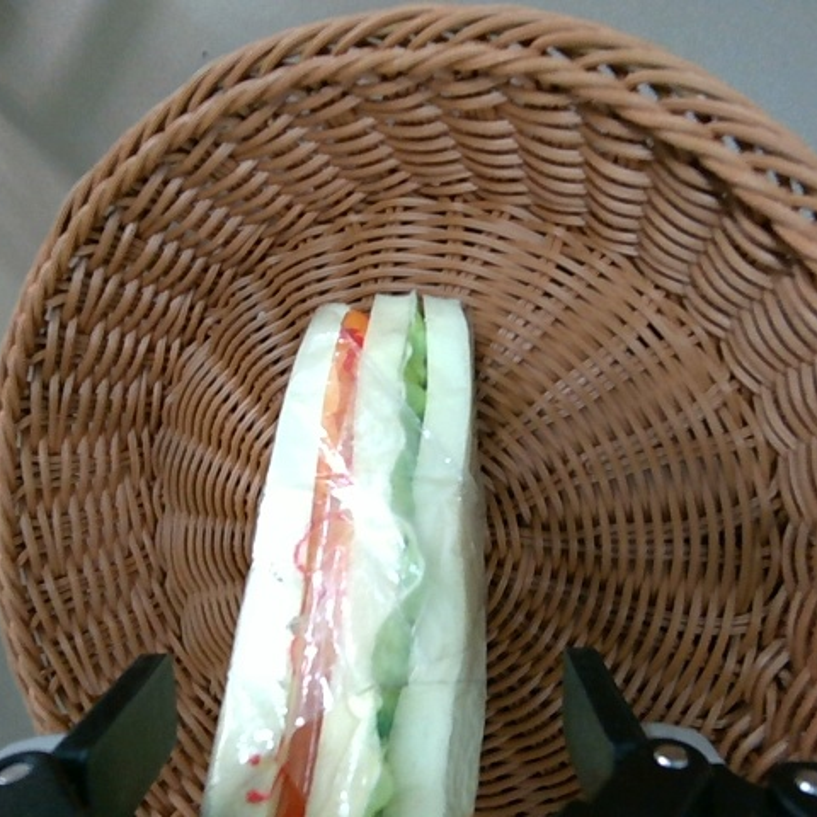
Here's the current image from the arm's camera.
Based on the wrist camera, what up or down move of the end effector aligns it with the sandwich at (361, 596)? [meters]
up 0.020
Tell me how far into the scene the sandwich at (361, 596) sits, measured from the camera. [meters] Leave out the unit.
0.137
